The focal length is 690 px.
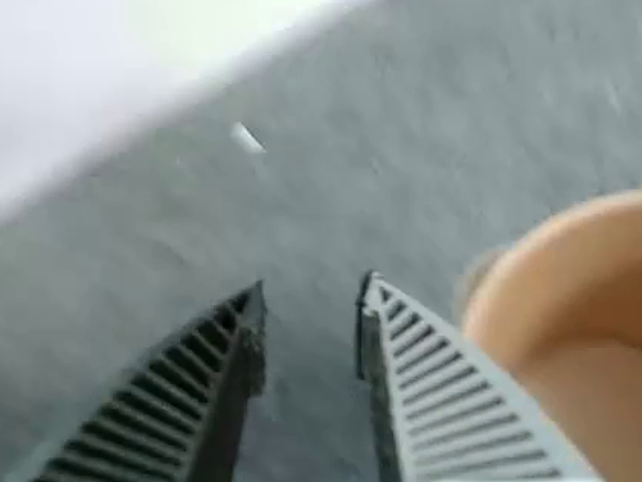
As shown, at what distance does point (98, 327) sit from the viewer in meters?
0.369

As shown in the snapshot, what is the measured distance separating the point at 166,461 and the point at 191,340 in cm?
2.8

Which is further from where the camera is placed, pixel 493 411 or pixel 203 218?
pixel 203 218

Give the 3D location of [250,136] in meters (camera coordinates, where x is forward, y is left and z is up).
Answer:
(0.391, 0.040, 0.060)

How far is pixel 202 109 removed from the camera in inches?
15.97

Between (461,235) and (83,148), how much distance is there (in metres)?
0.228

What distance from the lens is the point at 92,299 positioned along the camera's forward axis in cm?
37.6

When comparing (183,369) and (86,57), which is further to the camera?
(86,57)

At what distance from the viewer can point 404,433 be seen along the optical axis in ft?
0.307

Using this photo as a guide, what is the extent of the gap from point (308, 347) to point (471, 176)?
119 mm

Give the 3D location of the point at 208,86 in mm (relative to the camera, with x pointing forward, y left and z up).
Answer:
(411, 68, 94)

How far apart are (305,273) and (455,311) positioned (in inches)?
3.01

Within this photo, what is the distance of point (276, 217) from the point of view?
369 millimetres

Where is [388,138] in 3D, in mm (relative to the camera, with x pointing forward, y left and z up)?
(370, -36, 56)

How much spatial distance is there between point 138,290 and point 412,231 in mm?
150

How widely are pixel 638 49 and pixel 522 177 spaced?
0.091 meters

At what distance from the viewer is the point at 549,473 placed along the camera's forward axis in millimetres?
86

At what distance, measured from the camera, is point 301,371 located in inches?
13.18

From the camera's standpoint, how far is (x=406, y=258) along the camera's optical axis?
0.344 metres

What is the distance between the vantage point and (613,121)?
13.56 inches
